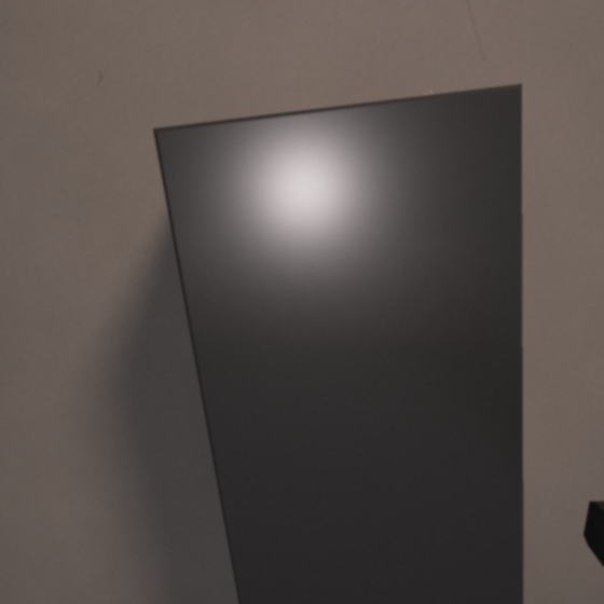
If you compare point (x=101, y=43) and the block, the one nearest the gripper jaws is the block.
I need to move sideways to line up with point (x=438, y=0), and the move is 3.1 centimeters right.
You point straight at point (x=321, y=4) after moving 0.8 centimeters right and 9.2 centimeters up.
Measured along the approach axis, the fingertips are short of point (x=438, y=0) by 3.6 centimeters.
